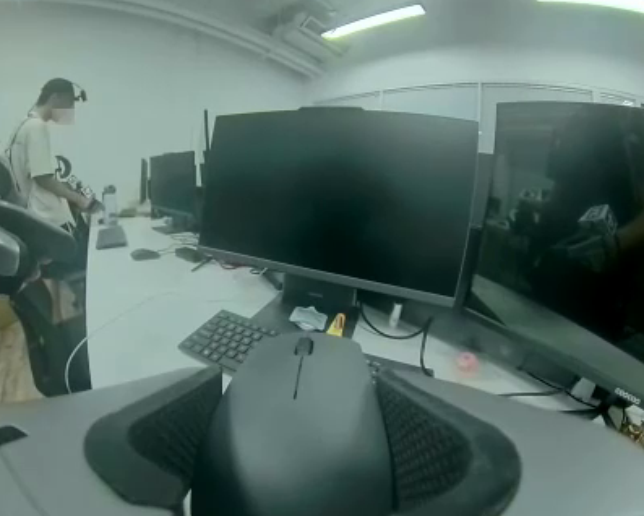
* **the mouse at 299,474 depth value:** 2 inches
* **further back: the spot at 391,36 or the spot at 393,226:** the spot at 391,36
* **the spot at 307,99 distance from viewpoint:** 141 inches
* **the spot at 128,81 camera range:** 71 inches
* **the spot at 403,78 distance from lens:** 102 inches
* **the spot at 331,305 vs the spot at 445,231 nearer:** the spot at 445,231
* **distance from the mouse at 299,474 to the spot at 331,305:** 20 inches
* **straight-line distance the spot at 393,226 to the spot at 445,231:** 3 inches
